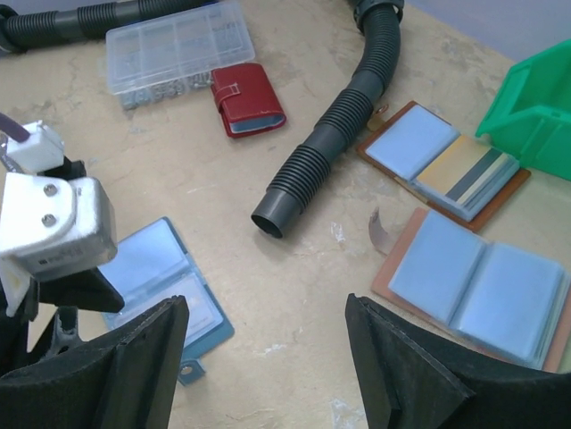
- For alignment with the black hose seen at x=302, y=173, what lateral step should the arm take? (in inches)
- 1.5 in right
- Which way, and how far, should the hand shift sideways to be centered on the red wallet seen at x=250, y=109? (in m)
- 0.019 m left
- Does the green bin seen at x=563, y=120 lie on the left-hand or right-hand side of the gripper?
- right
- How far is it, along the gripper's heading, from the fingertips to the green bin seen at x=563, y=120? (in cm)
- roughly 23.1 cm
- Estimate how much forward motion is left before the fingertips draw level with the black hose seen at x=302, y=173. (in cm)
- roughly 24.4 cm
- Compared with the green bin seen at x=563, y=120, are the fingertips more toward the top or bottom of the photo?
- bottom
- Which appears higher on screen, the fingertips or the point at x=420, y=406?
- the fingertips
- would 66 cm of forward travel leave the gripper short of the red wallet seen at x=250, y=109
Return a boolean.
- false
